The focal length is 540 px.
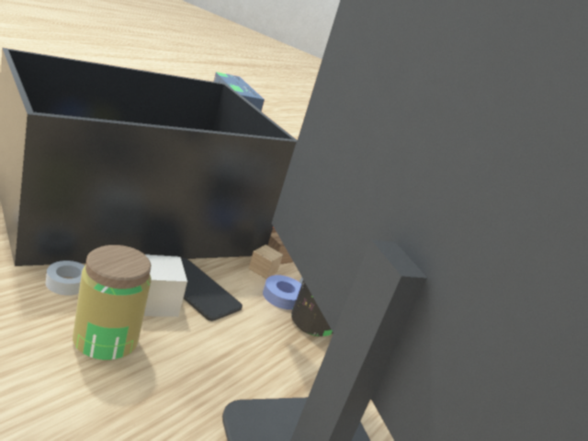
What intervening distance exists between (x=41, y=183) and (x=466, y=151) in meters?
0.542

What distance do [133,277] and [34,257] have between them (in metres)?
0.239

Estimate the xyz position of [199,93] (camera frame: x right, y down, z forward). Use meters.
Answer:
(-0.186, -0.251, 1.060)

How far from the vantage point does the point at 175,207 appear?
0.817m

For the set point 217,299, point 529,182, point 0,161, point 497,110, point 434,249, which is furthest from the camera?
point 0,161

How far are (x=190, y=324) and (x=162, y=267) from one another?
8.7 cm

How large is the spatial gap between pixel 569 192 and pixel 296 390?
458 millimetres

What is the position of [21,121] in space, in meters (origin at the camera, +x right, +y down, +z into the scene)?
(-0.345, -0.125, 0.682)

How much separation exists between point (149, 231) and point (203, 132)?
0.565 feet

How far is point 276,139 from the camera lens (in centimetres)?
84.7

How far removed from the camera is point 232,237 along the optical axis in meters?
0.903

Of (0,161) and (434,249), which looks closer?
(434,249)

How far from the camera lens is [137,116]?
3.349 feet

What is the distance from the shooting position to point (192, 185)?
81.2cm

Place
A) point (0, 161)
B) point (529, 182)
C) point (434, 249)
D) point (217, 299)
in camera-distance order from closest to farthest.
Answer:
point (529, 182), point (434, 249), point (217, 299), point (0, 161)

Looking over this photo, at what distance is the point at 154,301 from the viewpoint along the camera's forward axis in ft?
2.350

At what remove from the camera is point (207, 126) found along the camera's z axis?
1.105 meters

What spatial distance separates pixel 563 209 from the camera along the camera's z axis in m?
0.321

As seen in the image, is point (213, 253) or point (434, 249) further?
point (213, 253)

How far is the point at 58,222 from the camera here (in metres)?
0.735

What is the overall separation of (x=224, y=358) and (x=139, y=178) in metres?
0.279

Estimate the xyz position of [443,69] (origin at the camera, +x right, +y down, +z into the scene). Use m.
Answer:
(0.121, -0.123, 0.437)
